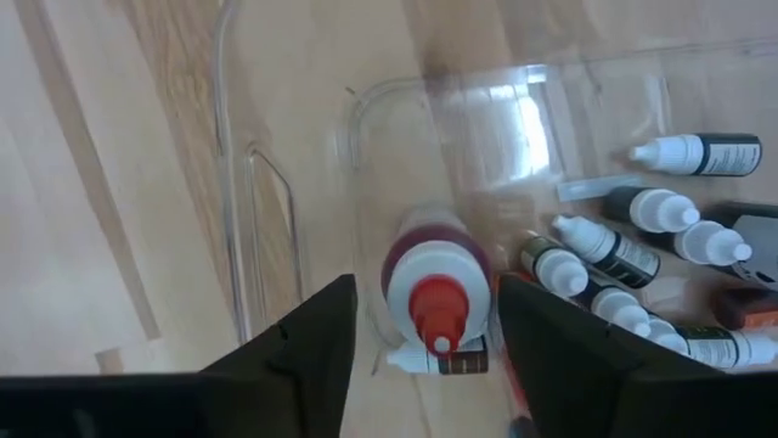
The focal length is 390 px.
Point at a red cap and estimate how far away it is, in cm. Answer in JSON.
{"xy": [439, 304], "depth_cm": 9.3}
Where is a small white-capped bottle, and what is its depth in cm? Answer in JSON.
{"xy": [700, 153], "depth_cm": 16.4}
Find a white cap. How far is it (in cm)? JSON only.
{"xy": [711, 245], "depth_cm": 15.1}
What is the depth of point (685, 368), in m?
0.058
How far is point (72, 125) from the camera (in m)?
0.210
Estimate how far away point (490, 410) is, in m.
0.213
